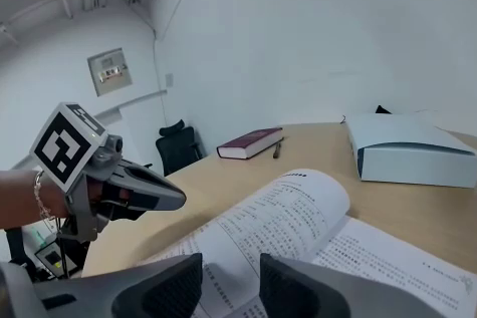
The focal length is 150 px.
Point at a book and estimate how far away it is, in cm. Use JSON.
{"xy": [254, 142], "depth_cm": 47.0}
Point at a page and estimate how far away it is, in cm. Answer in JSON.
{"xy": [364, 251], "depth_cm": 11.0}
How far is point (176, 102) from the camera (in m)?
1.847
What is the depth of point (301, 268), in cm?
6.8
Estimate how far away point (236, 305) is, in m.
0.112
